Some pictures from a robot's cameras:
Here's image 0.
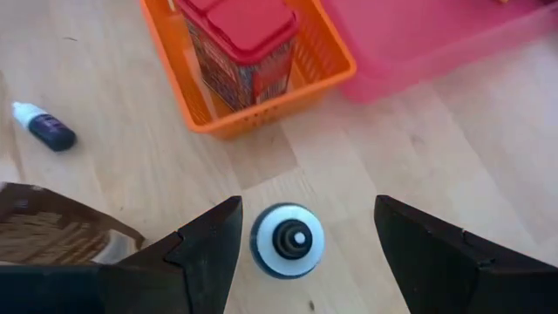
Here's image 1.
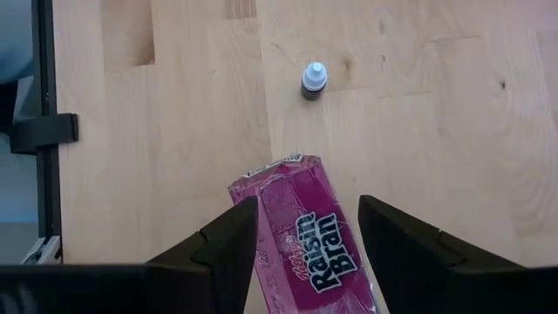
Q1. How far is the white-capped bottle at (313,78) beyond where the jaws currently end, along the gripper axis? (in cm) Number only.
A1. 11.8

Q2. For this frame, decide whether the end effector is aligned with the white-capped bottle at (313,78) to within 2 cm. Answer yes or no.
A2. No.

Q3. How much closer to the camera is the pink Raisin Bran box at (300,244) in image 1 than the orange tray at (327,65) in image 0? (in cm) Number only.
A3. 8.7

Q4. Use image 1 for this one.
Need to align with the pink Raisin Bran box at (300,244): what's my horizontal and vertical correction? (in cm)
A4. 0.3 to the left, 1.8 down

